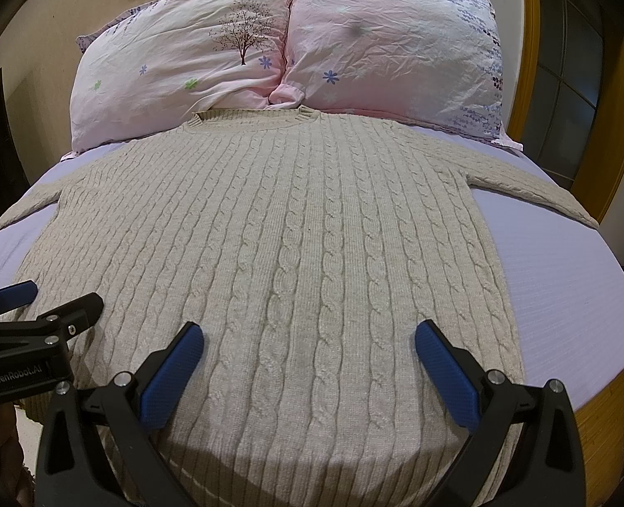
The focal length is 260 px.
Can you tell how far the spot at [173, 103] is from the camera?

Somewhere near 34.3 centimeters.

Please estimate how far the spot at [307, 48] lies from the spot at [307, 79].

Straight line: 5.8 centimeters.

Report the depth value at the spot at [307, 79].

About 35.3 centimeters.

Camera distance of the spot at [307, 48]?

About 31.8 centimeters.

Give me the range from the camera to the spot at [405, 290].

Looks like 14.4 centimeters.

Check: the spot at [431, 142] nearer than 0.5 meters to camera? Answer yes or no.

yes

